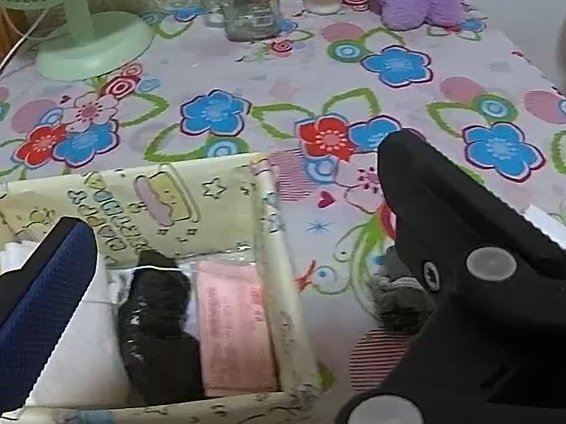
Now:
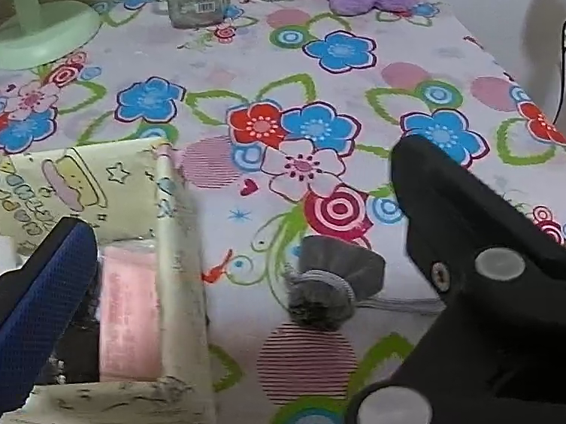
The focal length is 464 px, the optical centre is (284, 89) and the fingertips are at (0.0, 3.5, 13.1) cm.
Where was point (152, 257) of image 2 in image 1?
[249, 270]
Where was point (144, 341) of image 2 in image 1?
[246, 353]
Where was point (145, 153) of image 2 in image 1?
[242, 169]
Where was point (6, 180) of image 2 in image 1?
[94, 196]
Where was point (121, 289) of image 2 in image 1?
[219, 303]
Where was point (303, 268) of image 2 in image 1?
[393, 276]
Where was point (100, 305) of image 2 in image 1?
[192, 319]
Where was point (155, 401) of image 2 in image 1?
[290, 410]
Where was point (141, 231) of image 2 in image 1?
[229, 245]
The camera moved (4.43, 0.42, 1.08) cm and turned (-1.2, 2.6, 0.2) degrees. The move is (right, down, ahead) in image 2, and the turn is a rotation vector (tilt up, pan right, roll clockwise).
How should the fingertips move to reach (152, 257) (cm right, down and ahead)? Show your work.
Same point in image 1: (249, 270)
Lens distortion: too large to triangulate
Depth by eye ≈ 26.0 cm
Right of the camera ≈ -8.0 cm
Down from the camera ≈ 10.2 cm
Offset = (right, down, depth) - fingertips = (-8.0, 10.2, 26.0) - (0.0, 3.5, 13.1) = (-8.0, 6.7, 12.9) cm
Would the fingertips close on that exact spot? no
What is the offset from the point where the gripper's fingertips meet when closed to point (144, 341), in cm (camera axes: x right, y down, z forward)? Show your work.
Same point in image 1: (246, 353)
Lens distortion: too large to triangulate
Depth by eye ≈ 21.2 cm
Right of the camera ≈ -7.5 cm
Down from the camera ≈ 13.4 cm
Offset = (right, down, depth) - fingertips = (-7.5, 13.4, 21.2) - (0.0, 3.5, 13.1) = (-7.5, 9.9, 8.1) cm
Would the fingertips close on that exact spot? no
